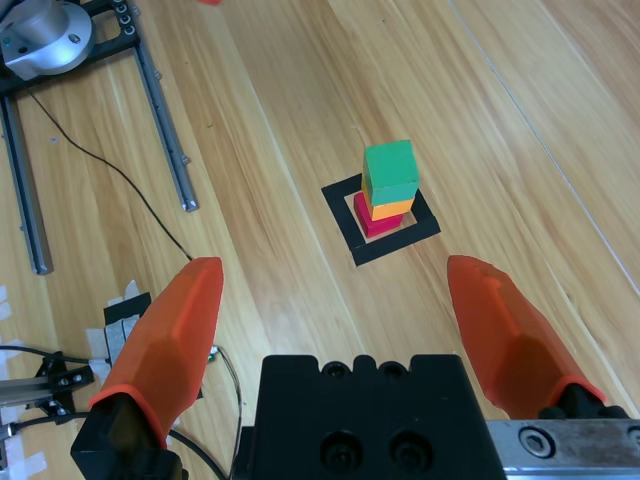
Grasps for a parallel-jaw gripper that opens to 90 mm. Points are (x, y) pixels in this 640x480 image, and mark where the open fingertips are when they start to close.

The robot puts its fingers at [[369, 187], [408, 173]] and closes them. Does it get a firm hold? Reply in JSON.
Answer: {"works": false, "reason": "too_narrow"}

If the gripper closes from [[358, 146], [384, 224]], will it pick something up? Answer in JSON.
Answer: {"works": true}

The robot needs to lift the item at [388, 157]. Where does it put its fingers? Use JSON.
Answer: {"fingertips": [[355, 191], [422, 169]]}

